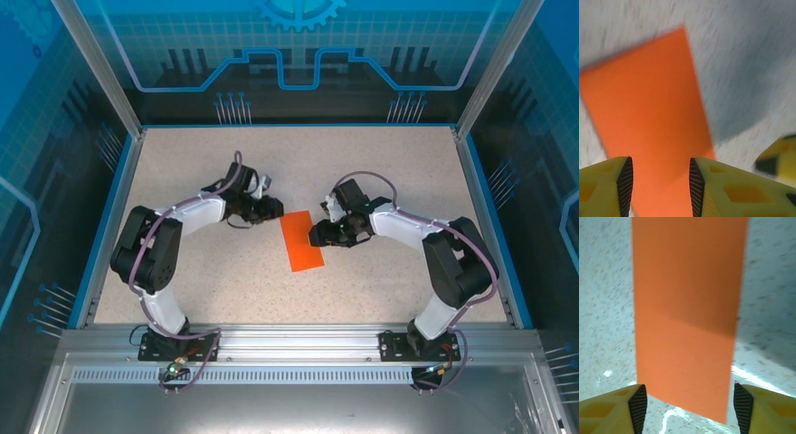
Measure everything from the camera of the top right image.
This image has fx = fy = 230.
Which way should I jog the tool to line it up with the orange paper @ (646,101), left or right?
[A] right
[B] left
[B] left
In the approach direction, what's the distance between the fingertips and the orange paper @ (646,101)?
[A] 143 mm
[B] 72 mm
[B] 72 mm
